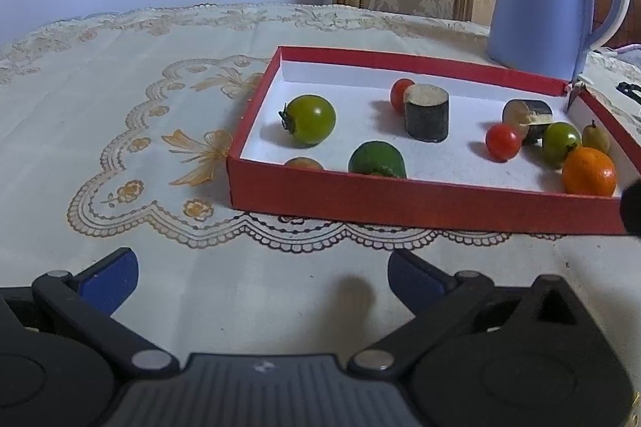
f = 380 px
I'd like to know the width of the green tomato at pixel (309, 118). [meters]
around 0.033 meters
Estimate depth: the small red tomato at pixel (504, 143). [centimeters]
around 22.7 centimeters
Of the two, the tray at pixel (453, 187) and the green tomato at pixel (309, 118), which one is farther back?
the green tomato
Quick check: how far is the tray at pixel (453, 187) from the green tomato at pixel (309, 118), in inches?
around 4.1 inches
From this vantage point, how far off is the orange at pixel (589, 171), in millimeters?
around 179 millimeters
